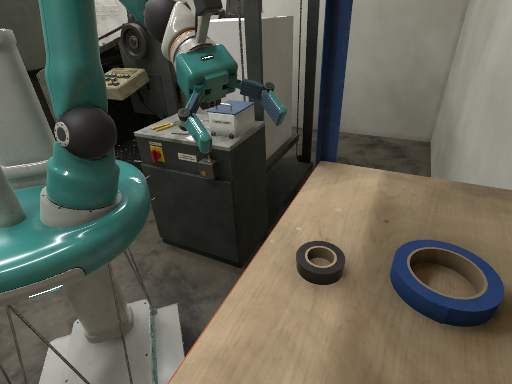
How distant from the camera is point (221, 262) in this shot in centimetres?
174.5

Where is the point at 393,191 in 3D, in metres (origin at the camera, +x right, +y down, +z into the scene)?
(0.254, -0.001, 0.553)

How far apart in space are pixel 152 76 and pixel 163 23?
152.6 centimetres

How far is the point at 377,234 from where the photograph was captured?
45.1cm

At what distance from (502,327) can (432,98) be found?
3178 millimetres

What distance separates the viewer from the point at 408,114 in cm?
308.7

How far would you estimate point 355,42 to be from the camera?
2.986 m

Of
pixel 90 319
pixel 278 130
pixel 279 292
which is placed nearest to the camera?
pixel 279 292

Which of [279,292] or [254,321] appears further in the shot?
[279,292]

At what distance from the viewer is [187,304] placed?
150.2 cm

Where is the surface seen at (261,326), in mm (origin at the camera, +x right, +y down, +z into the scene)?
(6, 147, 328)

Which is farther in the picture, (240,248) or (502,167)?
(240,248)

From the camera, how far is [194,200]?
1560mm

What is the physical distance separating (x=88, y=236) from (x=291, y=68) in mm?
2018

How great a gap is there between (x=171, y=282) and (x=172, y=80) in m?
1.155

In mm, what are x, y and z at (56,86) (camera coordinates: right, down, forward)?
(-361, -191, 540)

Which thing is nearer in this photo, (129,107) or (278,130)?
(278,130)

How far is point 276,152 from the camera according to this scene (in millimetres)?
2251

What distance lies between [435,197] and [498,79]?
0.983 meters

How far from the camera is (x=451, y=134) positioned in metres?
1.946

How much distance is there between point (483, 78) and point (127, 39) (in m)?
1.859

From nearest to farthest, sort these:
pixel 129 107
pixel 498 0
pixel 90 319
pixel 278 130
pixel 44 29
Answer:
1. pixel 44 29
2. pixel 90 319
3. pixel 498 0
4. pixel 278 130
5. pixel 129 107

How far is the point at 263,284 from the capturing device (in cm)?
37.8
